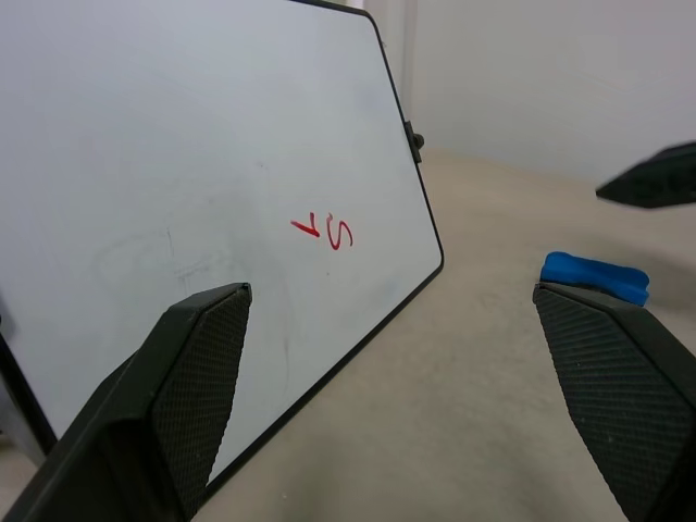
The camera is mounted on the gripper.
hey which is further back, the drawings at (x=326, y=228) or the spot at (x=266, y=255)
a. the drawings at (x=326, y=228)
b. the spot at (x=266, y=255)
a
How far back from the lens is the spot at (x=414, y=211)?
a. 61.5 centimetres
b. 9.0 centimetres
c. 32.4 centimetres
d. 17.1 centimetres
c
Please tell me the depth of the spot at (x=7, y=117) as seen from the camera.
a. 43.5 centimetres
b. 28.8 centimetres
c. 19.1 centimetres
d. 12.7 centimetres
d
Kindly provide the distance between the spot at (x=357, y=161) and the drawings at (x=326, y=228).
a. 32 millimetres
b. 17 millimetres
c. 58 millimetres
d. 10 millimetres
c
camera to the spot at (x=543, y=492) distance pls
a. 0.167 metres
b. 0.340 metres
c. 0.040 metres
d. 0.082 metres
a
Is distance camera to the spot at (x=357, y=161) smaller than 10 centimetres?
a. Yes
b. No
b
